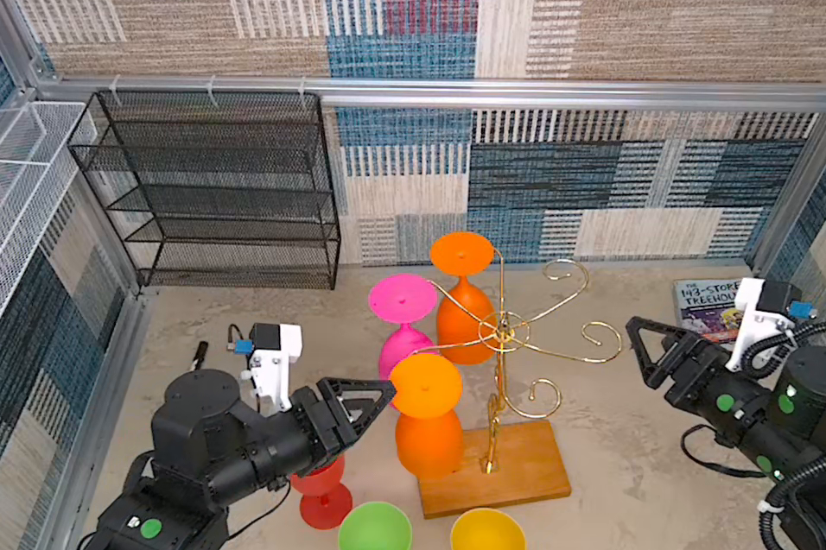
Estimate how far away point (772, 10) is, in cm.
91.0
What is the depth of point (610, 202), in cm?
118.3
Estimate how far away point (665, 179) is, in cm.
114.3
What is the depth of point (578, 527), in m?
0.917
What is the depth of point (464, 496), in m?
0.939
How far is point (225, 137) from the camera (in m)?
1.045
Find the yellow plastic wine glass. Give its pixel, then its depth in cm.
(488, 545), 79.2 cm
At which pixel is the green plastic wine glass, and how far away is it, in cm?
(376, 538), 79.3 cm
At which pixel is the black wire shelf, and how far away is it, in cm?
(205, 190), 112.5 cm
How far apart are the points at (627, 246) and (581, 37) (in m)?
0.440
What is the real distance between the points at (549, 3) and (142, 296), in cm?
86.4
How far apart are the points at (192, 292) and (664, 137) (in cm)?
87.3
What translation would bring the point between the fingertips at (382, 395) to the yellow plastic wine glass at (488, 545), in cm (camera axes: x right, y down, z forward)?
12.1, 19.3, 12.3
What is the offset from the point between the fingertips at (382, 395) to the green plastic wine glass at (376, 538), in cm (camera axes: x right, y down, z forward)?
-1.5, 18.5, 12.4
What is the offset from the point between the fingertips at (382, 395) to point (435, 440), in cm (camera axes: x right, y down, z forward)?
5.5, 5.8, 7.1
